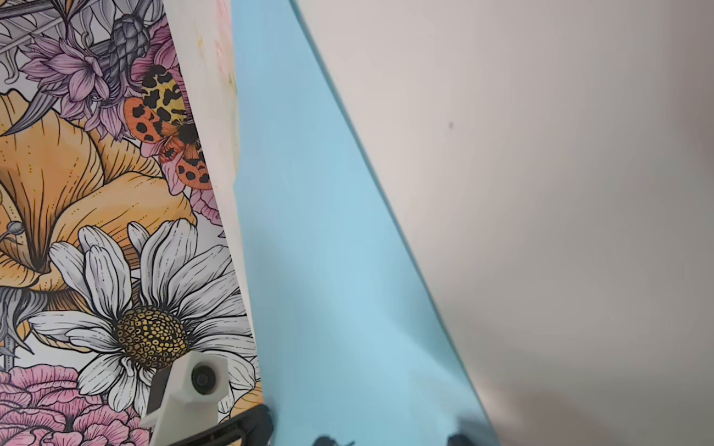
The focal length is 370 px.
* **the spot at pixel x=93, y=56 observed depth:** 0.482 m
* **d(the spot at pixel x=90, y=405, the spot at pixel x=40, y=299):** 0.159 m
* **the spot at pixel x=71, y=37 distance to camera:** 0.471 m
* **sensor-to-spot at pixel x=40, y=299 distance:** 0.507 m
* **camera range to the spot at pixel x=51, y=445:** 0.541 m
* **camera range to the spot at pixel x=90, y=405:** 0.552 m
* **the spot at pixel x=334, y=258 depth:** 0.147 m
